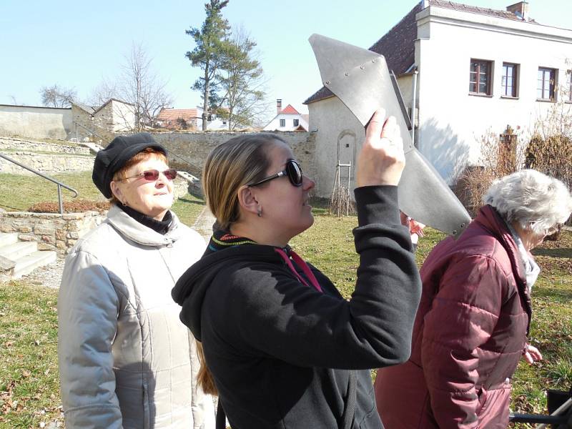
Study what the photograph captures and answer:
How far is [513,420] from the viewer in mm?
2113

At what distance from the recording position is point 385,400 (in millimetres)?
2152

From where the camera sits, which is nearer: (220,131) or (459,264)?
(459,264)

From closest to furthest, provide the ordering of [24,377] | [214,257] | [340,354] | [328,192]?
[340,354] → [214,257] → [24,377] → [328,192]

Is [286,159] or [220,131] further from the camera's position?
[220,131]

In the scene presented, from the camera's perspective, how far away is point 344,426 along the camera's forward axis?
3.71 feet

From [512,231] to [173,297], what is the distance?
1.63 meters

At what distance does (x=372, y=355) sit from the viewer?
924 mm

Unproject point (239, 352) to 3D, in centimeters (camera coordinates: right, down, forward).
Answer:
(-11, 34, 107)

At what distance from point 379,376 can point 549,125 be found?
1416 cm

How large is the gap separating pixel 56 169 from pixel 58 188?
30.5 feet

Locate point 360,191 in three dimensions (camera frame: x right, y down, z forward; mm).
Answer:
(173, -52, 1011)

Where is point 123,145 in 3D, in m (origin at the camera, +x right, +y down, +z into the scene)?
(-0.81, -0.34, 2.16)

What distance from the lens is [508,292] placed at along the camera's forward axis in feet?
6.07

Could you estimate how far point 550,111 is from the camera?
15.4 metres

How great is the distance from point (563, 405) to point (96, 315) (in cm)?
207

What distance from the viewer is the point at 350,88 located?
40.8 inches

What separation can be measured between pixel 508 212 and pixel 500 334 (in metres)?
0.57

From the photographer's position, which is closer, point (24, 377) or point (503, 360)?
point (503, 360)

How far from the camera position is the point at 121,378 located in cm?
183

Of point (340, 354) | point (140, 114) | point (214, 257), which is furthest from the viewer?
point (140, 114)

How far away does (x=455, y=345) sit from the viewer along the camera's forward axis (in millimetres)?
1812

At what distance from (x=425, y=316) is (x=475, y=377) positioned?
31 centimetres
